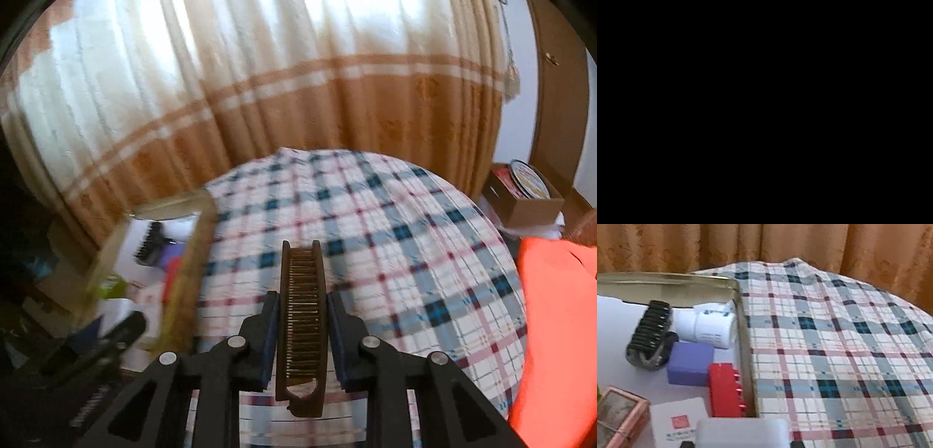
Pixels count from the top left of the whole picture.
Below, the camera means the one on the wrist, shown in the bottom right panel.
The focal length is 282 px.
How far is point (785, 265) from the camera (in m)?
0.45
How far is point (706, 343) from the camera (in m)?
0.27
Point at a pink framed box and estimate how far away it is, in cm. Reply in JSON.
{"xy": [605, 439], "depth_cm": 17.8}
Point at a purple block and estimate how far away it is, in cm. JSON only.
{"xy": [691, 364], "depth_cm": 23.9}
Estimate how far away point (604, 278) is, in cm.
29.8
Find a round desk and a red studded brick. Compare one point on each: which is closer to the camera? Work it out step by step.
Round desk: at (865, 377), depth ≈ 28.3 cm
Red studded brick: at (725, 389), depth ≈ 20.6 cm
Compare the depths: 20.6 < 28.3
Answer: red studded brick
